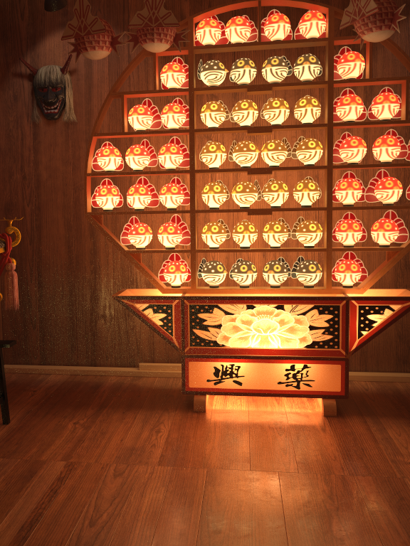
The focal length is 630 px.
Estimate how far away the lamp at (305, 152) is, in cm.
339.5
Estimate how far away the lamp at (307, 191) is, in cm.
341.6
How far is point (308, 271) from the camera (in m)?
3.385
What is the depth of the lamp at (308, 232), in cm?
343.4
